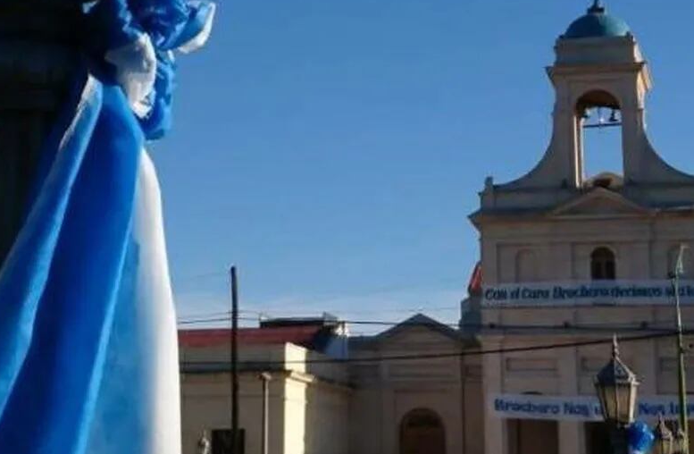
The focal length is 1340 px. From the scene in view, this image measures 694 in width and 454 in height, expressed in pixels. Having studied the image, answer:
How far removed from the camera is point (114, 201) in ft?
14.3

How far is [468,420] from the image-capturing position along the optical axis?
148ft

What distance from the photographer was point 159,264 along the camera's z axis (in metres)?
4.49

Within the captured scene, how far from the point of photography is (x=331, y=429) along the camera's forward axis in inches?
1774

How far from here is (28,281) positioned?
4041 millimetres

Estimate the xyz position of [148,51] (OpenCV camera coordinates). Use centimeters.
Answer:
(-67, -60, 454)

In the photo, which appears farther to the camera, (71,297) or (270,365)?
(270,365)

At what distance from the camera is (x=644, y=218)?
43.1 m

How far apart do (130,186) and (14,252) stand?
50cm

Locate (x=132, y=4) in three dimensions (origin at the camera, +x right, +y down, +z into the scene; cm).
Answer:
(-73, -76, 453)

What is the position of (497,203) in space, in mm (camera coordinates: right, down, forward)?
(4956, -783, 44415)

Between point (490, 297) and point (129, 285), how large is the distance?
130ft

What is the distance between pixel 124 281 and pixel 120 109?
0.60m

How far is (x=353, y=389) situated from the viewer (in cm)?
4647

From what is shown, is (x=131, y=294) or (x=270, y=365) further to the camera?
(x=270, y=365)

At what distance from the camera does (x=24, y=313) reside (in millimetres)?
3991

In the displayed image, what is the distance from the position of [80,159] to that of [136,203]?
267mm

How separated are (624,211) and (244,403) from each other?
1359cm

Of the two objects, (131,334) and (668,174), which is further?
(668,174)

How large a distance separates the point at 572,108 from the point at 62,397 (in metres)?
41.1

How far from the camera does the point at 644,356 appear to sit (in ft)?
140
